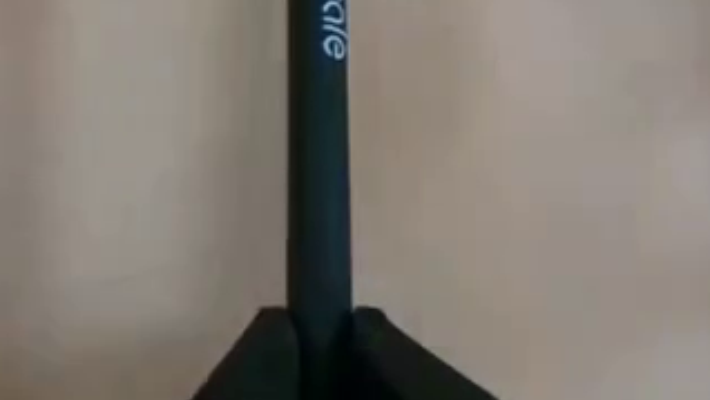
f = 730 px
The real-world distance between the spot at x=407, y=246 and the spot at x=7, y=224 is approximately 8.1cm.
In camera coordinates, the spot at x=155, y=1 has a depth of 12.8cm.
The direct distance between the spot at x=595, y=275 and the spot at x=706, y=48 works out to 9.3cm.
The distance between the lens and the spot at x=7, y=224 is 10.7cm.
